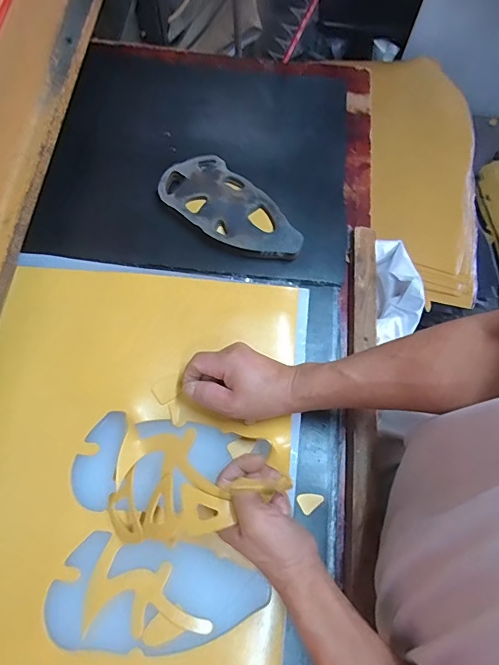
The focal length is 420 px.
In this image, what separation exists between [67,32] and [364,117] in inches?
19.45

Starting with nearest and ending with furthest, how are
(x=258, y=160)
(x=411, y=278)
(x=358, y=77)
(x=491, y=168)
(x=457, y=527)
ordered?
1. (x=457, y=527)
2. (x=258, y=160)
3. (x=358, y=77)
4. (x=411, y=278)
5. (x=491, y=168)

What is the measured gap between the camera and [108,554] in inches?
17.40

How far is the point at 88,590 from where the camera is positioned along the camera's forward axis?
42.6cm

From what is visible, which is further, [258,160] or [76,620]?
[258,160]

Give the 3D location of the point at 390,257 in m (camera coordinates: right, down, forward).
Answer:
(0.386, -0.205, 1.141)

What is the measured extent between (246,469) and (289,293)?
0.819 feet

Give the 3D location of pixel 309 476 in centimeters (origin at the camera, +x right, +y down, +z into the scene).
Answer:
(7.3, 17.6, 50.9)

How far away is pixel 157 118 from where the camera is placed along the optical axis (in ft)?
2.29

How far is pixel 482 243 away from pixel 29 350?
1357 mm

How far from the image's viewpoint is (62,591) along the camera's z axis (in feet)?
1.42

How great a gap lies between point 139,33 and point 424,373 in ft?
3.23

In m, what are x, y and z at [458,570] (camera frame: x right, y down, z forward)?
(0.144, 0.164, 0.286)

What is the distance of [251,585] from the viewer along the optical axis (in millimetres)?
444

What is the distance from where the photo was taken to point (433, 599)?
1.013ft

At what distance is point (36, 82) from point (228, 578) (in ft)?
2.23

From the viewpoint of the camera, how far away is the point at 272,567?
1.206 ft

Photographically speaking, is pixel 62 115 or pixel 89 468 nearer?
pixel 89 468

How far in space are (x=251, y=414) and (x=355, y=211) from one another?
1.265ft

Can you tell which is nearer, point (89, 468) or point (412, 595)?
point (412, 595)

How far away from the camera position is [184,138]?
2.260 feet

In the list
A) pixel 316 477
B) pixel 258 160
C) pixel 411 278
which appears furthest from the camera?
pixel 411 278

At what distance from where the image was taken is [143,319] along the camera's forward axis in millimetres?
550
